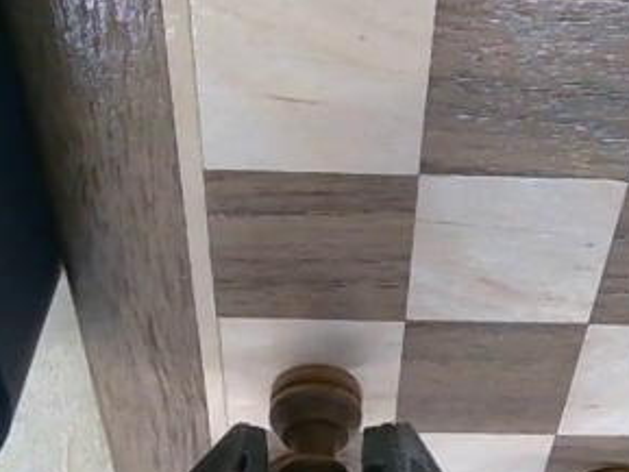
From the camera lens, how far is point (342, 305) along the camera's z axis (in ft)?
0.495

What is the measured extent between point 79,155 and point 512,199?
0.204ft

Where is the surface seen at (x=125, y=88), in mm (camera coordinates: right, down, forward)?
(-25, -19, 127)

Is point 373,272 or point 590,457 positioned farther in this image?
point 590,457

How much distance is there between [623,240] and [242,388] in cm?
7.0

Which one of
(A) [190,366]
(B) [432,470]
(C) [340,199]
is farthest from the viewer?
(A) [190,366]

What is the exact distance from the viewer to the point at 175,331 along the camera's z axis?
0.512 feet

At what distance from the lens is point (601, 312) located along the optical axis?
0.494 feet

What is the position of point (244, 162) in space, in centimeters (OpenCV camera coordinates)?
(-1.0, -1.0, 13.4)

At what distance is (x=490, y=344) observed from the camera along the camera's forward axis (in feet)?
0.513

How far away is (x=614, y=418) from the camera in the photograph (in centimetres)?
16.9

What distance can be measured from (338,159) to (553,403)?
0.216 feet

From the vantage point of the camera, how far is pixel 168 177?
5.35 inches

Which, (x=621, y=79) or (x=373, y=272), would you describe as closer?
(x=621, y=79)

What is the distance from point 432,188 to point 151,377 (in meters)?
0.062

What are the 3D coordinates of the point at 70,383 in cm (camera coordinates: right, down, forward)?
(-5.2, 3.2, 20.3)

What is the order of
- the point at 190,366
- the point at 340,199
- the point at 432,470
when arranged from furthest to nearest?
the point at 190,366, the point at 340,199, the point at 432,470

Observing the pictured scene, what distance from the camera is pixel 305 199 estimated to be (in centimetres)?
13.7

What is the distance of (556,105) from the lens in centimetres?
12.6

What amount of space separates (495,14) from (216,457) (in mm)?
67

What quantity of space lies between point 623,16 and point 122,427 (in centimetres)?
11.2

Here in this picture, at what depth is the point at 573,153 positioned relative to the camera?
0.131 m

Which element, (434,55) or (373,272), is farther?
(373,272)
